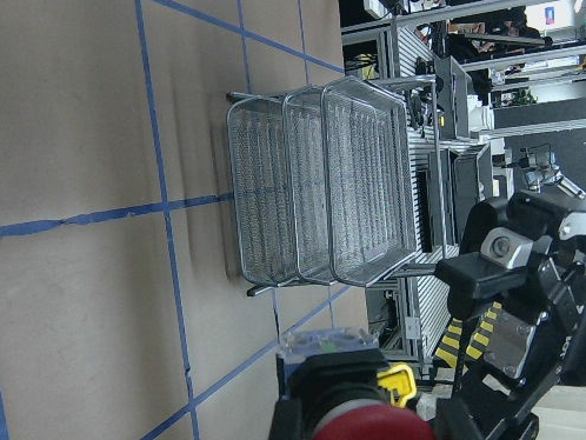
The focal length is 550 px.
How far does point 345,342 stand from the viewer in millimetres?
189

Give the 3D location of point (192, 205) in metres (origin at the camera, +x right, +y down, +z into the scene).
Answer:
(-0.123, -0.018, 0.681)

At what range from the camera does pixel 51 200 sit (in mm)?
491

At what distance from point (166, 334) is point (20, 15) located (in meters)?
0.34

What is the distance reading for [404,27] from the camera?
1.90 metres

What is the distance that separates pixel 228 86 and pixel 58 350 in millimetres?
434

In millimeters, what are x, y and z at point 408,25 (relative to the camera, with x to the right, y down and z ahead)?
(377, -633, 1775)

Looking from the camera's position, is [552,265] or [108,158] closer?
[552,265]

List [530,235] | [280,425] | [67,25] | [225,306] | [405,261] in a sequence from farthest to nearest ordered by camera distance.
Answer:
[405,261] → [225,306] → [67,25] → [530,235] → [280,425]

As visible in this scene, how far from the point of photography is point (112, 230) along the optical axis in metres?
0.56

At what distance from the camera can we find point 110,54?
56.9cm

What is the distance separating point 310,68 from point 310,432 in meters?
0.98

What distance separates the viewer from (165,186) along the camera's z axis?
0.64 m

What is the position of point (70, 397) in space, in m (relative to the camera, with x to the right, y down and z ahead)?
(-0.199, 0.158, 0.495)

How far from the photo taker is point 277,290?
880 mm

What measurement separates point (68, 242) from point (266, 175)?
33.6cm

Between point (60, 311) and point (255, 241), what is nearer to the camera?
point (60, 311)

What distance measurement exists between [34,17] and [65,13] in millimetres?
36

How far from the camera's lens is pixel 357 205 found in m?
0.80

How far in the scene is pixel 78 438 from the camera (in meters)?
0.50

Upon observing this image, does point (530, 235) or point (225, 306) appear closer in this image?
point (530, 235)

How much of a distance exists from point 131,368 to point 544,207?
46.2 centimetres

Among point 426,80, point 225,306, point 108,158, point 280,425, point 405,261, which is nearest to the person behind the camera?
point 280,425
